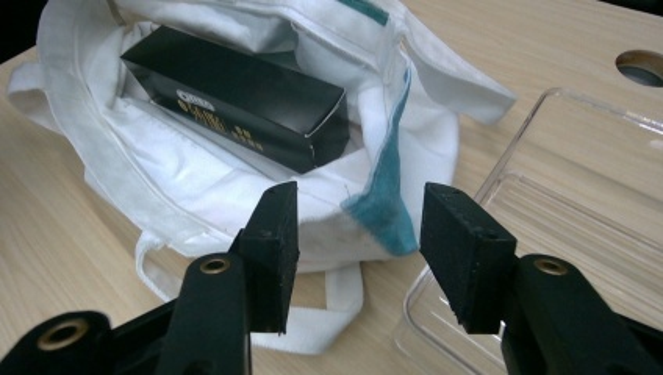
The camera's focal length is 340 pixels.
Query: In this gripper camera view, is the box at (272, 108) narrow enough to fit between fingers that open to 10 cm? Reply YES or NO.
Result: YES.
Query: answer left or right: which way must the bag at (183, 183) move to be horizontally centred in the image?
Result: Right.
Query: The bag at (183, 183) stays where it is. Does the box at (272, 108) need to move up or down in the image to get there?
Result: Down.
